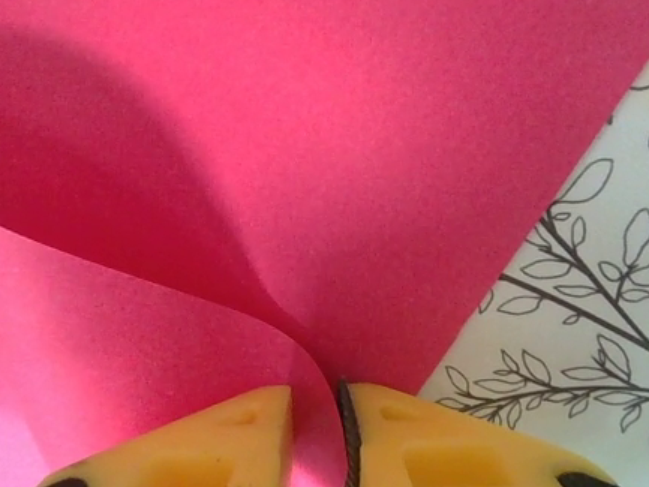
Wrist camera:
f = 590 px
Prompt: My fingers need to get to the pink paper at 242,96. Left or right, up or down, forward or back, by how much each?
Response: You'd move 1.1 cm left, 4.8 cm up and 1.2 cm forward.

